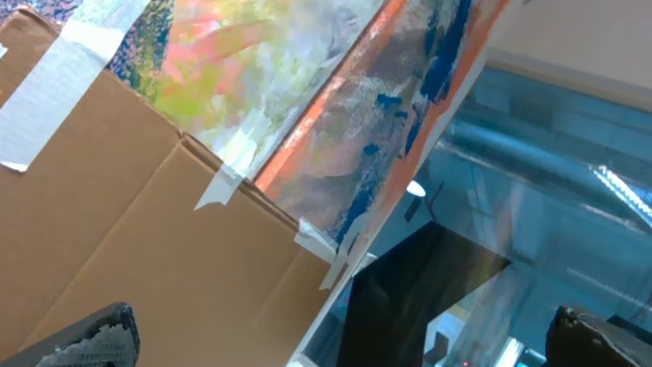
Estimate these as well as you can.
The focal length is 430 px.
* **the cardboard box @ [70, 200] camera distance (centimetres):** 47.2
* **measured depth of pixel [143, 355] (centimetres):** 63.2
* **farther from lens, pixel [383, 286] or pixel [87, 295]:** pixel [383, 286]
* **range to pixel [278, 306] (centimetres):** 86.0
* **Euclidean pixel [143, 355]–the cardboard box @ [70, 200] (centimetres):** 28.0
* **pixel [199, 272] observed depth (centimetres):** 65.7
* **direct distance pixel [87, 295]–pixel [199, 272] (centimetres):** 16.2
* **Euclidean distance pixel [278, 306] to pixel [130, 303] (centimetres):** 33.7
